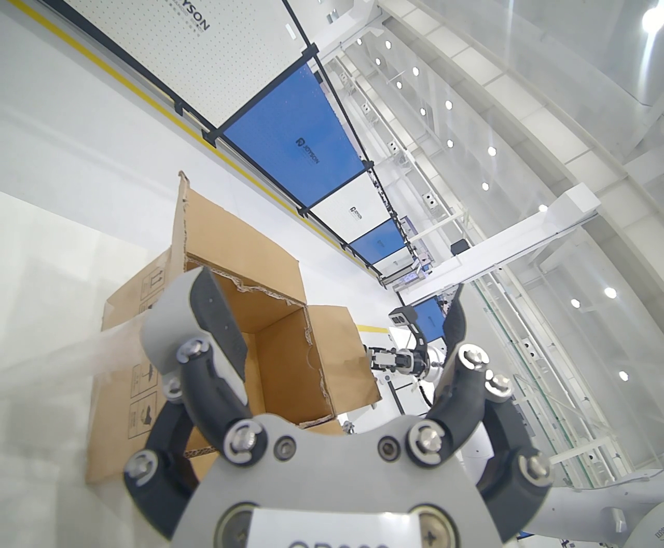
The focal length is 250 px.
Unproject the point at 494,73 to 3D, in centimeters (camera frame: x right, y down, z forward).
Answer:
(353.1, -448.3, 517.0)

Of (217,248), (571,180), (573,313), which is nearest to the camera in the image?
(217,248)

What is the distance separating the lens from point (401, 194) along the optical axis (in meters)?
7.076

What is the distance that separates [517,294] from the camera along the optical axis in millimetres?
6602

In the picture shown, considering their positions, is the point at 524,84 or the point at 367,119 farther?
the point at 367,119

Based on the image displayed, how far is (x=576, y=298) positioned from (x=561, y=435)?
3.419 meters

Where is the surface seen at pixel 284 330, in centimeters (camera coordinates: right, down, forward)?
(-11.8, 12.7, 56.4)

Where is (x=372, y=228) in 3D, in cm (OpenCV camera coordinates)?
(61.8, -77.7, 414.8)

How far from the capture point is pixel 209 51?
1614 millimetres

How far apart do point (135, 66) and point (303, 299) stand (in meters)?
2.158

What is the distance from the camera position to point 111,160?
3.872ft

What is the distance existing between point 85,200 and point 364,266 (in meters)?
4.514

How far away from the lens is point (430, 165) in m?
7.214

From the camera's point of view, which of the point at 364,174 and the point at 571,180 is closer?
the point at 364,174

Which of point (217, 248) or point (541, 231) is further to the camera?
point (541, 231)

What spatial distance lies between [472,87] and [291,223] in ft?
19.764

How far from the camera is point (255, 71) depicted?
182.7 cm

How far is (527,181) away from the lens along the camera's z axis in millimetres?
5332

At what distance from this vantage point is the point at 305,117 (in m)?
2.270

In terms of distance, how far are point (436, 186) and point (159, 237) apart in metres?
7.418

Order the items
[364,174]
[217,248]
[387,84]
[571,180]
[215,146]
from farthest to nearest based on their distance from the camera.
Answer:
[387,84] > [571,180] > [364,174] > [215,146] > [217,248]

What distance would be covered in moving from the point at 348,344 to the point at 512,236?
224.66 inches
